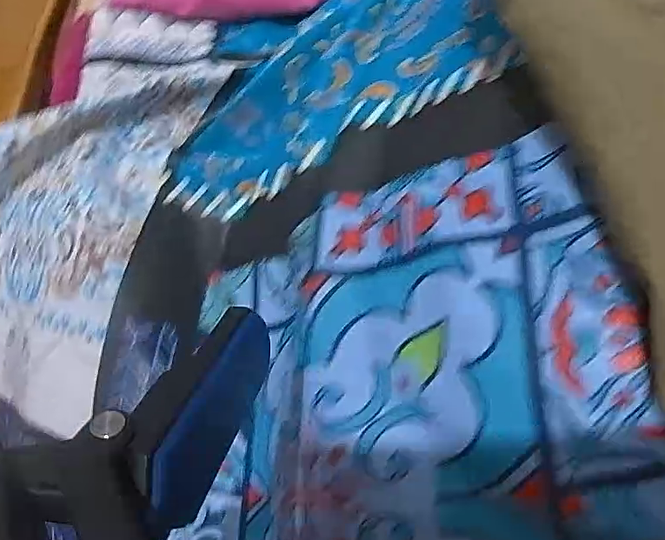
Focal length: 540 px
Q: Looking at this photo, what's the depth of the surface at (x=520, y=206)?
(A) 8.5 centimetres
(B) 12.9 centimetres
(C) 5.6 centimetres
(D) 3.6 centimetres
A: B
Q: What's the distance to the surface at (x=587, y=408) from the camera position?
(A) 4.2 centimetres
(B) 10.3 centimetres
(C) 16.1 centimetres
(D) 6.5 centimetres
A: B
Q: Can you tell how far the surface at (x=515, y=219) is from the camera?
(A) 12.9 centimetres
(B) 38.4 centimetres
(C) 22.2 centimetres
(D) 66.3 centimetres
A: A
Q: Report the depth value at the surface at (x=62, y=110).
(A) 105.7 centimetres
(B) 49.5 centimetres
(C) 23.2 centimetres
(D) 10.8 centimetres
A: C
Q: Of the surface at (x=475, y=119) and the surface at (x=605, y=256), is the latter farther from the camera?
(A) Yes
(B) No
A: B
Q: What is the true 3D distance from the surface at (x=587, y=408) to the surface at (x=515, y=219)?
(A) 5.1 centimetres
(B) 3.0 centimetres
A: A
